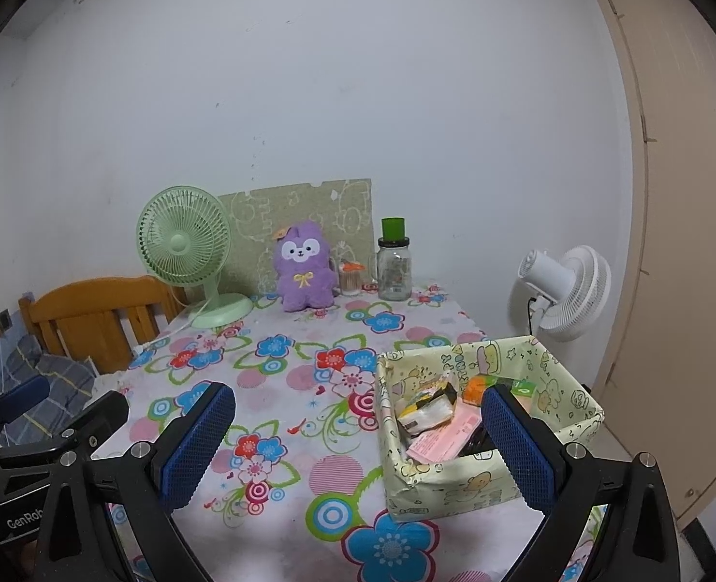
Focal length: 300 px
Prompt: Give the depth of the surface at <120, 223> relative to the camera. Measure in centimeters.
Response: 68.4 centimeters

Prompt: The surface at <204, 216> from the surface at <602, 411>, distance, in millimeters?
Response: 675 millimeters

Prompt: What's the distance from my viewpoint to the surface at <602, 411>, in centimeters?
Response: 18.2 centimeters

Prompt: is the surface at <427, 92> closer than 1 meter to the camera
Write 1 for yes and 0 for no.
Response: 1

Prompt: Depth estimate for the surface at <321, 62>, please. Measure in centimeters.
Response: 61.2 centimeters

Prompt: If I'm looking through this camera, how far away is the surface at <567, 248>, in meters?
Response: 0.849 meters

